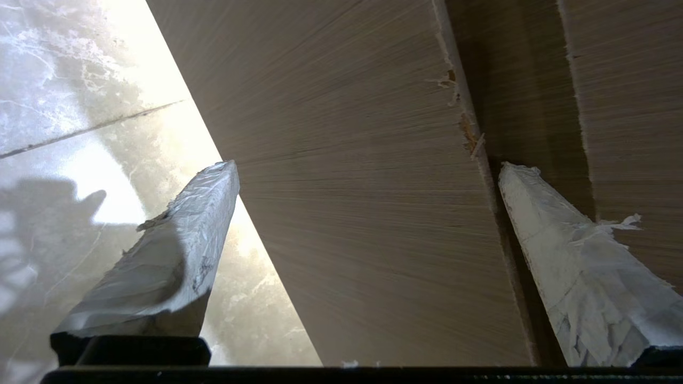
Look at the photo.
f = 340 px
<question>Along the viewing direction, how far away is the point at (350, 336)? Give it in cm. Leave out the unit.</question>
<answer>26.3</answer>
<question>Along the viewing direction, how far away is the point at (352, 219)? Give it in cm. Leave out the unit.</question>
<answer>18.6</answer>
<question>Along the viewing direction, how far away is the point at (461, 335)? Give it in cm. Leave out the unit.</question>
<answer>16.6</answer>
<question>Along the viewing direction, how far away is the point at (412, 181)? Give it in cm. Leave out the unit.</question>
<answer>14.3</answer>
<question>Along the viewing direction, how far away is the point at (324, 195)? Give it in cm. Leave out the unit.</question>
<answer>19.6</answer>
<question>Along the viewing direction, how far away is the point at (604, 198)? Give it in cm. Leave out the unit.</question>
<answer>10.5</answer>
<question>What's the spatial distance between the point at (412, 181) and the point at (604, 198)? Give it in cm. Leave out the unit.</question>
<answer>6.5</answer>
